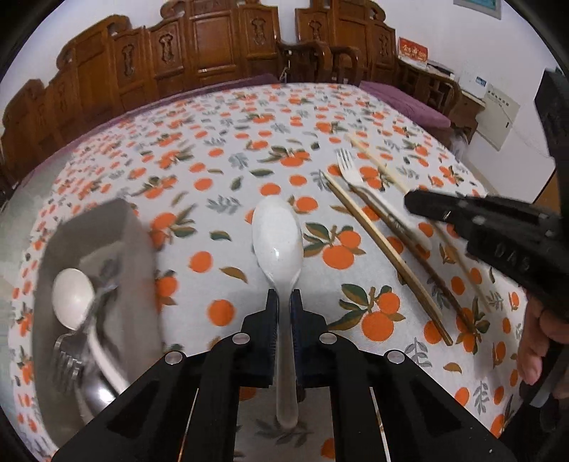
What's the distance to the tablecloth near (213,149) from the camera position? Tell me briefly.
Close to 27.8 centimeters.
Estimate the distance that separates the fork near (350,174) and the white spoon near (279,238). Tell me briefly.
Approximately 15.0 centimeters.
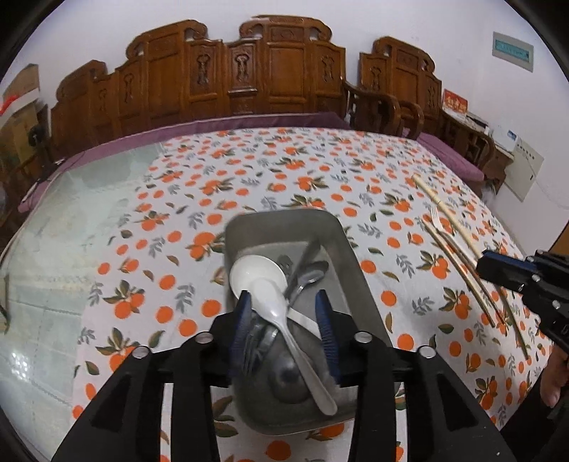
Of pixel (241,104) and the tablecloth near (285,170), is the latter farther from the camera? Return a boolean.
false
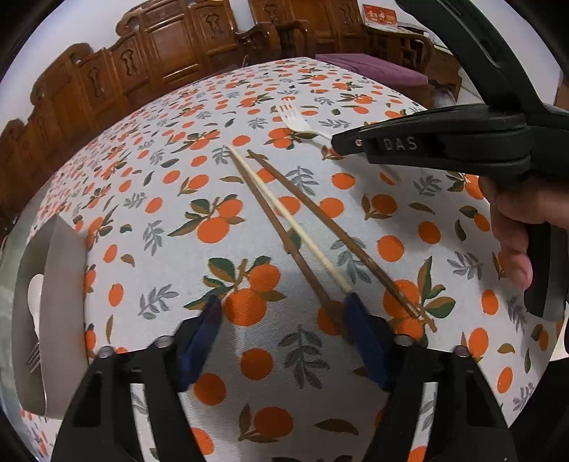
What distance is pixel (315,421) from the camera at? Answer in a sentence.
Its depth is about 8.9 centimeters.
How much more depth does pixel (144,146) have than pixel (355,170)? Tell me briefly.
Just about 9.1 centimeters.
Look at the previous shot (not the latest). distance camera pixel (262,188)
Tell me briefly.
36.1 centimeters from the camera.
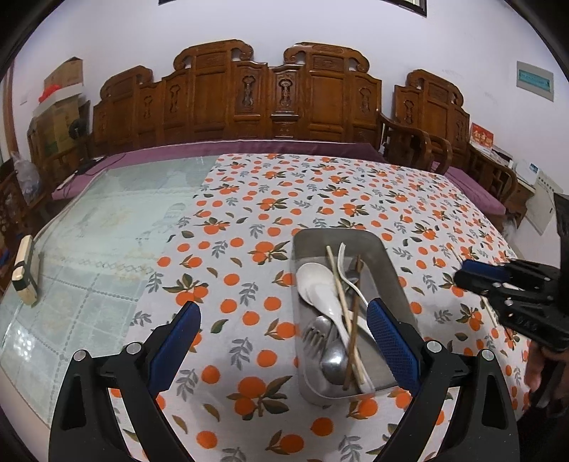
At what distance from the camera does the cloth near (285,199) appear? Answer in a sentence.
I'd say 44.6 centimeters.
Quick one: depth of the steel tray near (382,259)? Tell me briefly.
26.9 centimeters, roughly.
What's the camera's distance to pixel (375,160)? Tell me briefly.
Somewhere near 100.3 centimeters.
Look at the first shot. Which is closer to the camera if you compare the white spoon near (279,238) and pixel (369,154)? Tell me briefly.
The white spoon near (279,238), it seems.
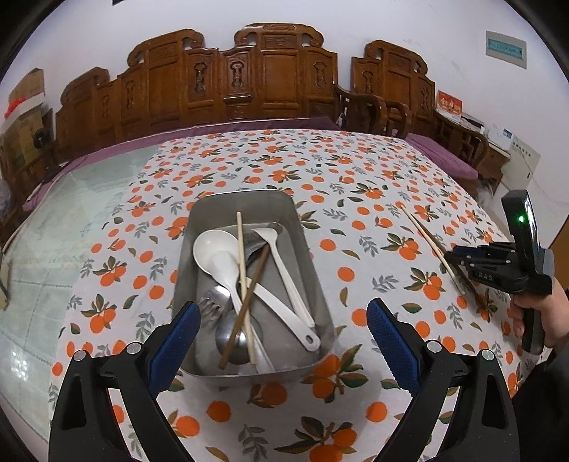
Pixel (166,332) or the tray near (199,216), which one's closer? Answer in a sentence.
The closer one is pixel (166,332).
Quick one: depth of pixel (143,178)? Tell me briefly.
Somewhere near 40.9 centimeters.
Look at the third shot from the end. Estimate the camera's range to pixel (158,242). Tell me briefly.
16.5 centimeters or so.
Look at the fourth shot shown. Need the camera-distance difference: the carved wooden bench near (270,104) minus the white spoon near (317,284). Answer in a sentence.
The carved wooden bench near (270,104) sits 84.6 centimeters further back.
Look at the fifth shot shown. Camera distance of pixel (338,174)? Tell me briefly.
About 42.0 centimeters.
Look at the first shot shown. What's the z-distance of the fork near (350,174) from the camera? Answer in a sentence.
I'd estimate 24.8 centimeters.
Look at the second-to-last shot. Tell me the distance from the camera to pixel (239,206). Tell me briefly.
Roughly 42.2 centimeters from the viewpoint.
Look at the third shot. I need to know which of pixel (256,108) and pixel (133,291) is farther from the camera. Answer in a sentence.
Pixel (256,108) is more distant.
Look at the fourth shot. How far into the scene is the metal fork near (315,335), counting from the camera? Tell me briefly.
22.5 centimeters.
